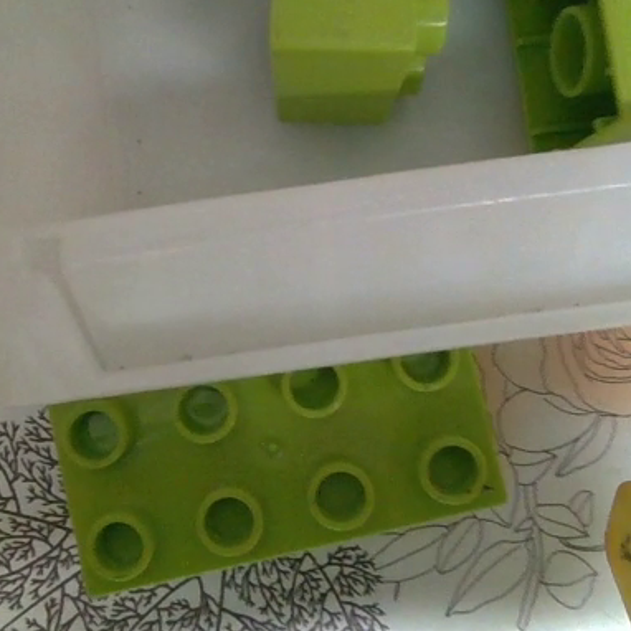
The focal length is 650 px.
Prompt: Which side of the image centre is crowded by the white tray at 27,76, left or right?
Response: left

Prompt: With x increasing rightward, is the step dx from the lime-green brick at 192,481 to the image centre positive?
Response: yes

